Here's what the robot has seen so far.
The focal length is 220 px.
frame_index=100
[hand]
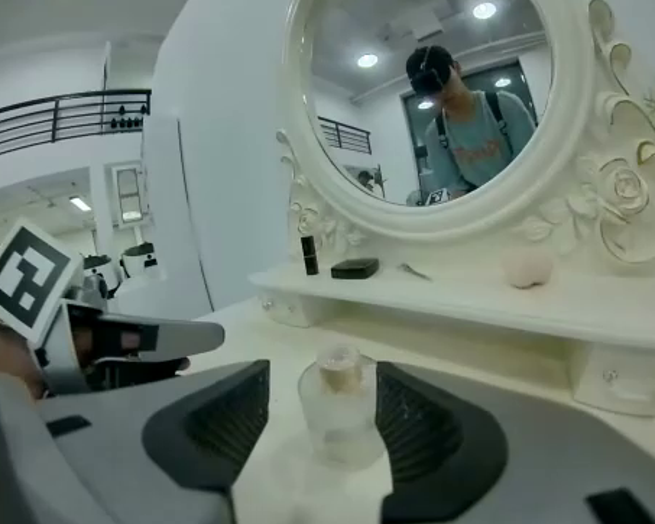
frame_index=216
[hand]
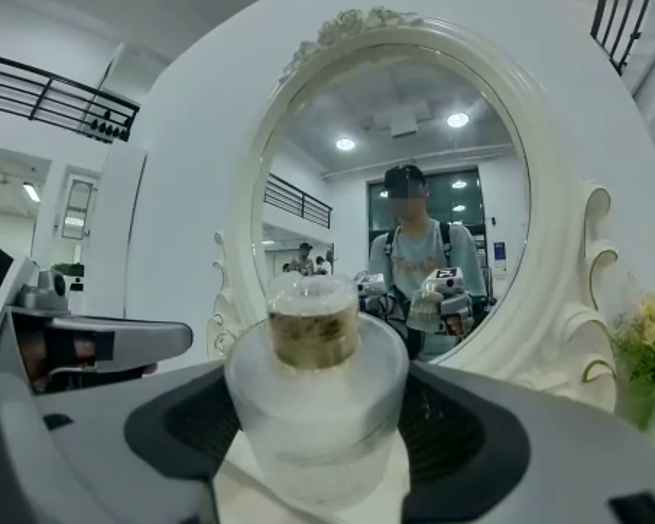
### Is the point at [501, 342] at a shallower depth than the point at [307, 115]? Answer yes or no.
Yes

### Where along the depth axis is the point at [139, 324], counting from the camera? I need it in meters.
Roughly 0.114 metres

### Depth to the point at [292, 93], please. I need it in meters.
Roughly 0.385 metres

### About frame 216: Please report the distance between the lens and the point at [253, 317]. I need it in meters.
Roughly 0.352 metres

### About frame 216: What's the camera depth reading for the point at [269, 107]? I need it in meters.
Roughly 0.389 metres

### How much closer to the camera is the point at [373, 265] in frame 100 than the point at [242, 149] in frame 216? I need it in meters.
0.074 metres

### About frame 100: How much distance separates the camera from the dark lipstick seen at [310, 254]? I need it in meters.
Roughly 0.398 metres

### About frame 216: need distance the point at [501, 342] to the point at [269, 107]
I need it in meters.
Roughly 0.540 metres

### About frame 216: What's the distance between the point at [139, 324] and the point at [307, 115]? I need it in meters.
Roughly 0.461 metres

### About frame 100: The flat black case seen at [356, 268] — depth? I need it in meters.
Roughly 0.334 metres

